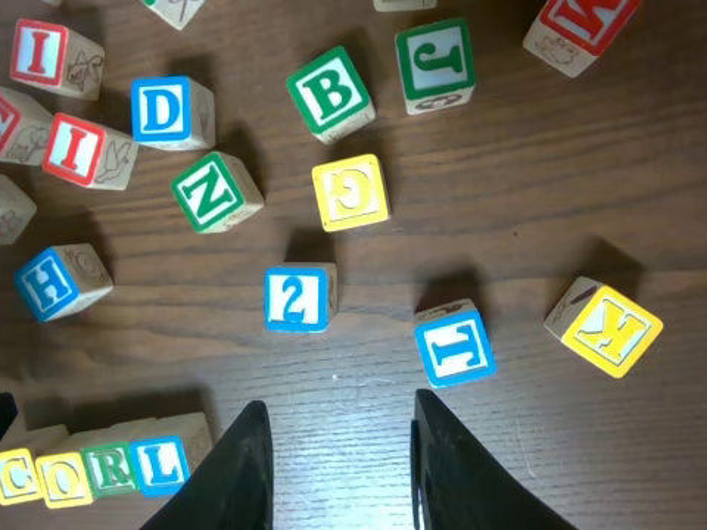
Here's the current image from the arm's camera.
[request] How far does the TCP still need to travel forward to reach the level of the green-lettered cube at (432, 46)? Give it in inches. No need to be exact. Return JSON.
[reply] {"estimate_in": 6}
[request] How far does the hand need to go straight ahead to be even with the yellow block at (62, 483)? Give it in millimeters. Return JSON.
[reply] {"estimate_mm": 109}
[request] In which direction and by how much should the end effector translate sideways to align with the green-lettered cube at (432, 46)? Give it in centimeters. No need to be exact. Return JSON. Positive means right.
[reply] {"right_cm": 4}
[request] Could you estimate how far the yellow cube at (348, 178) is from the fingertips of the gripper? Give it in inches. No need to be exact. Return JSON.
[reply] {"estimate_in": 5}
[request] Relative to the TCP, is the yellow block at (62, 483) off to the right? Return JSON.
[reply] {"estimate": false}
